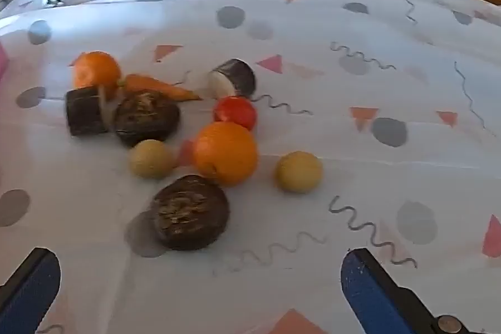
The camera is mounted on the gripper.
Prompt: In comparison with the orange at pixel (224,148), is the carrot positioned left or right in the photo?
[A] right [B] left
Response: B

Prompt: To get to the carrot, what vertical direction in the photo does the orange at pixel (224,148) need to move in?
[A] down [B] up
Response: B

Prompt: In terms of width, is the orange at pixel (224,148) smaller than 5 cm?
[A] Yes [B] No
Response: A

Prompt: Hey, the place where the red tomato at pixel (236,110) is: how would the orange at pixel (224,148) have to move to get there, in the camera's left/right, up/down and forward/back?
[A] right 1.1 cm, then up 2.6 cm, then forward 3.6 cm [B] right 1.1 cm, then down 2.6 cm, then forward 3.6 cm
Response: A

